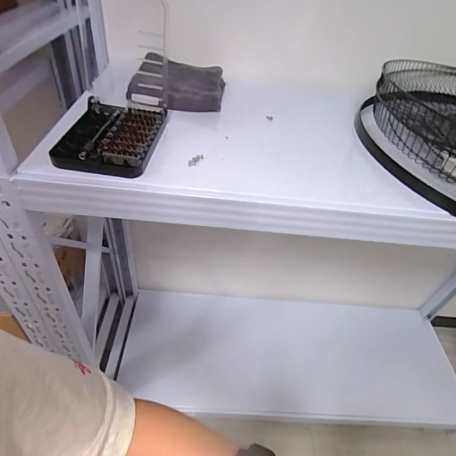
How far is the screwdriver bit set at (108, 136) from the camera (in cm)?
43.1
